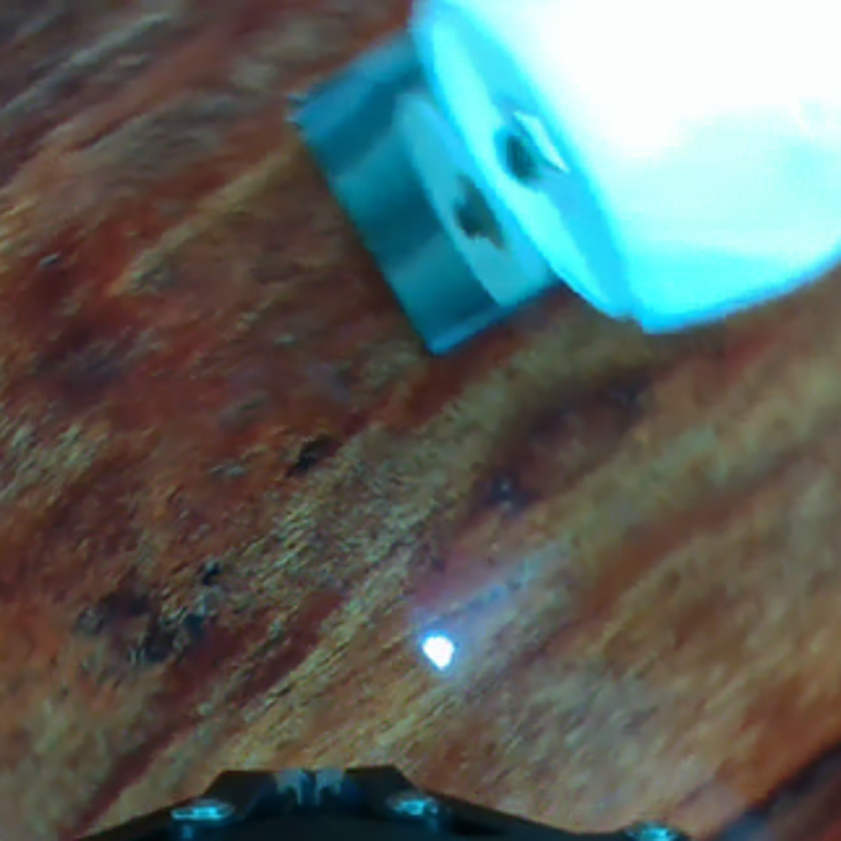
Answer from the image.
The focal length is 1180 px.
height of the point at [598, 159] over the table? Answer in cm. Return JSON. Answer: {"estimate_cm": 11.9}
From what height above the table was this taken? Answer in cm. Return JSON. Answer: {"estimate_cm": 42.5}
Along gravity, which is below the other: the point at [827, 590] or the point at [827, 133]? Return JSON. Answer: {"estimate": "point at [827, 590]"}
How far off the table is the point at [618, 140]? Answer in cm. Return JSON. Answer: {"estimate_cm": 11.9}
